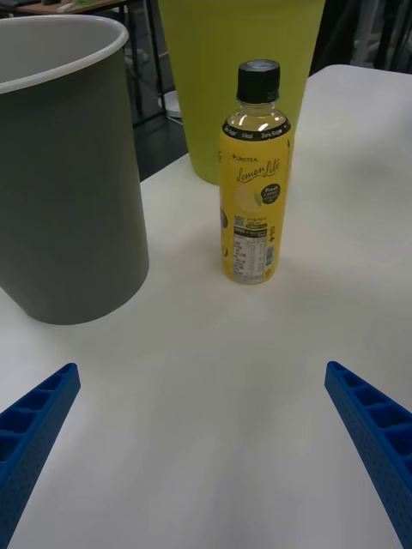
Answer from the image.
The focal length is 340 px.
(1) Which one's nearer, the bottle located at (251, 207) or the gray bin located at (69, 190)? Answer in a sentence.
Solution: Checking the bottle located at (251, 207) against the gray bin located at (69, 190), the one with less depth is the gray bin.
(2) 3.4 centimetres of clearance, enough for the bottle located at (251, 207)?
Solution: No.
